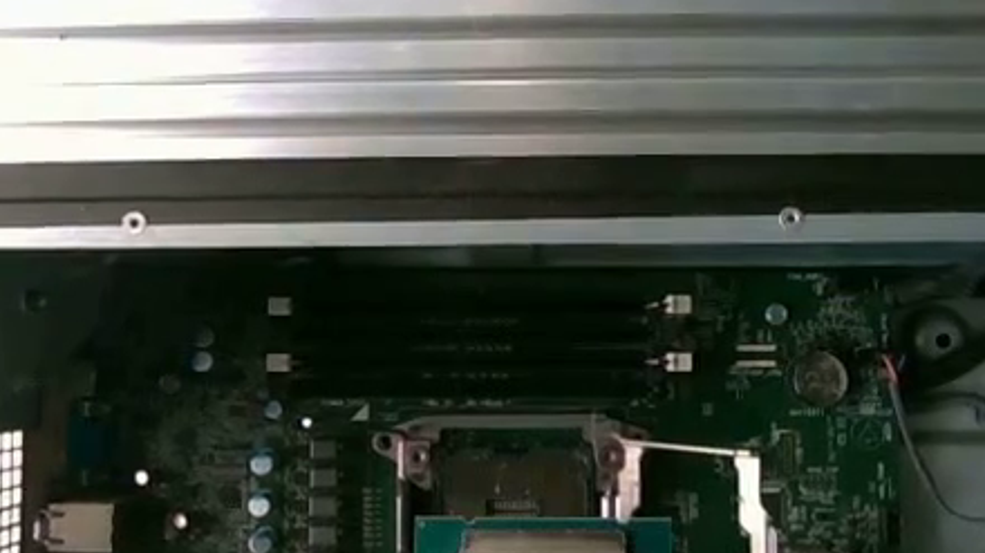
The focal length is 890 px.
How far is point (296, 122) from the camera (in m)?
0.362
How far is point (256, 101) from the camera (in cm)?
36.3
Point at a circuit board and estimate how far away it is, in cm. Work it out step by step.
Position in the image: (251, 399)
Opposite edges: (72, 484), (896, 507)
Span in pixels = √((896 − 72)² + (507 − 484)²) = 824 px
Physical span ≈ 30.3 cm
Depth = focal length × physical span ÷ span in pixels = 890 × 30.3 ÷ 824 = 32.7 cm
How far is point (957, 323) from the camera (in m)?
0.345
